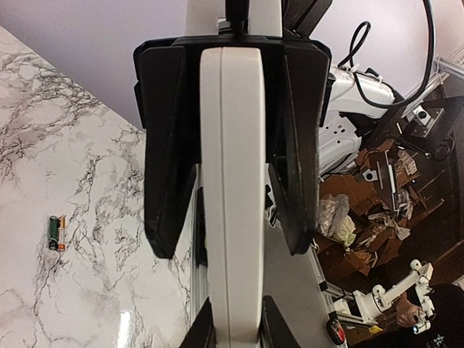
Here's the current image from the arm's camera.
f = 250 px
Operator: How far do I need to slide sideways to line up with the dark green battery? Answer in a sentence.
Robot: I'd say 22.0cm to the left.
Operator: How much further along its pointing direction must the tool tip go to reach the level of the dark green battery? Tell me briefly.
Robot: 12.7cm from the fingertips.
